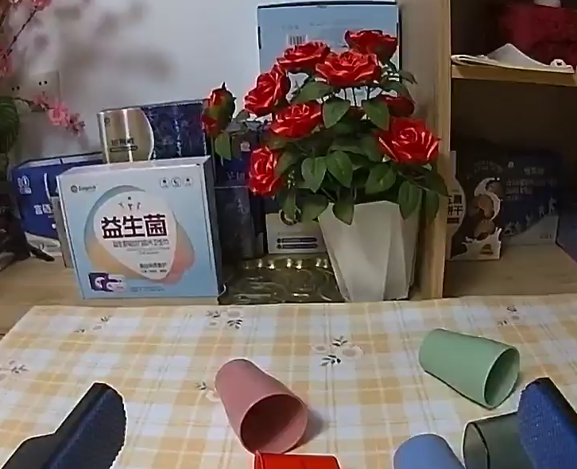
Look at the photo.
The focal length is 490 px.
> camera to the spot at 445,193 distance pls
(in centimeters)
65.0 cm
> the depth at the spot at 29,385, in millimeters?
557 mm
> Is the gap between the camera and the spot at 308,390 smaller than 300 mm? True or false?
false
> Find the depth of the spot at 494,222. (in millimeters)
894 mm
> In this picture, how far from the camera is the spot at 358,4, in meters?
0.852 m
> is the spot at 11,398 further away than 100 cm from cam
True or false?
false
